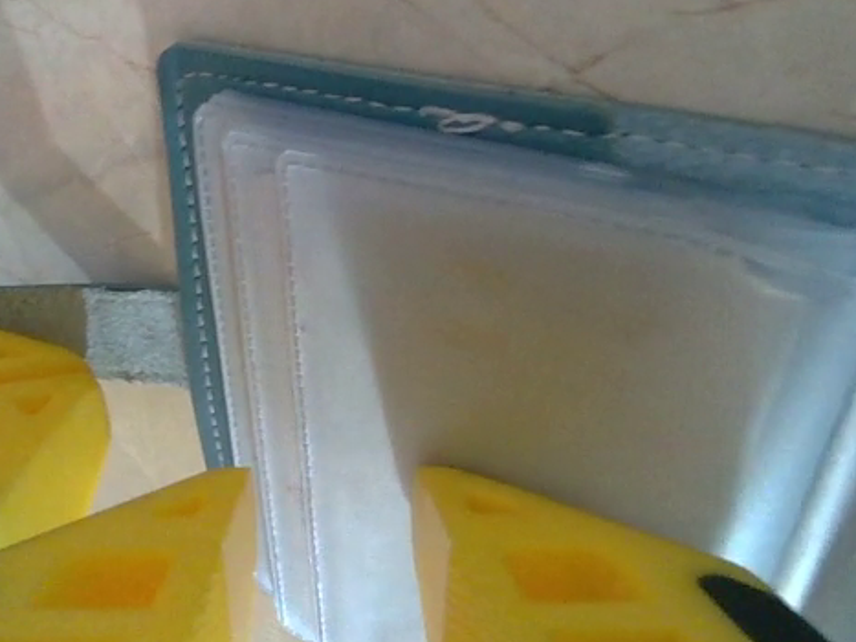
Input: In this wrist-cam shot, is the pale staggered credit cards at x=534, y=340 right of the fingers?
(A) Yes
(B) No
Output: (A) Yes
